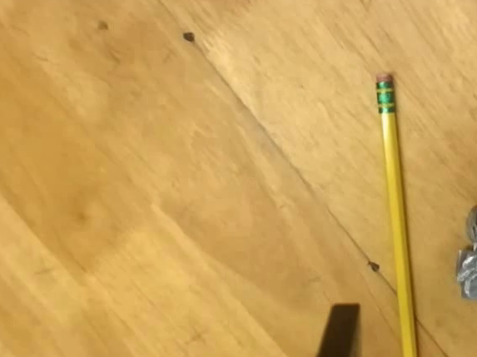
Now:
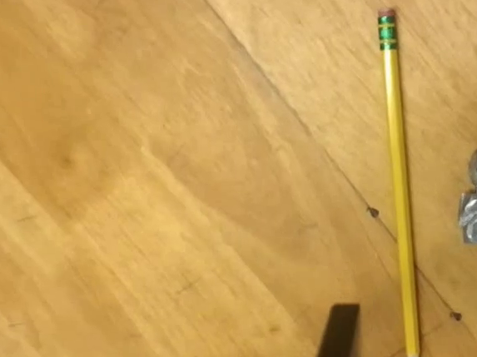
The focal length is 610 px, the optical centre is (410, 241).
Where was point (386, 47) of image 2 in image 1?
[384, 110]
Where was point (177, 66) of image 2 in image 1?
[186, 128]
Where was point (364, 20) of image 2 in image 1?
[363, 84]
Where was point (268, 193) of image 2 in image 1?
[273, 248]
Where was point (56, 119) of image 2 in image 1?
[71, 178]
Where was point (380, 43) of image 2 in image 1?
[379, 107]
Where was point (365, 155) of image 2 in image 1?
[366, 212]
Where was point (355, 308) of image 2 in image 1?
on the gripper
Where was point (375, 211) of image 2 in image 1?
[375, 266]
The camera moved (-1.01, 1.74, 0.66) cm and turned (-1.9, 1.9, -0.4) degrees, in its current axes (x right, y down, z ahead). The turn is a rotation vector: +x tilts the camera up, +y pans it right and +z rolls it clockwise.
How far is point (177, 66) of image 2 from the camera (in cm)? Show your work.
In image 1: (186, 128)
Lens distortion: small
Corrected for the turn = (186, 128) rotated by (1.9, -1.9, 0.4) degrees = (162, 104)
Shift in y = 104 - 66 = 38 px
Pixels from centre = 104 - 241 = -137 px
Depth = (focal length * move down - pixels from centre * move ahead) / shift = (610 * 1.74 - (-137) * 0.66) / 38 = (1061.4 - (-90.42)) / 38 = 1151.82 / 38 = 30.3 cm
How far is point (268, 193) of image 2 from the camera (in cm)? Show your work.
In image 1: (273, 248)
Lens distortion: small
Corrected for the turn = (273, 248) rotated by (1.9, -1.9, 0.4) degrees = (252, 227)
Shift in y = 227 - 193 = 34 px
Pixels from centre = 227 - 241 = -14 px
Depth = (focal length * move down - pixels from centre * move ahead) / shift = (610 * 1.74 - (-14) * 0.66) / 34 = (1061.4 - (-9.24)) / 34 = 1070.64 / 34 = 31.5 cm
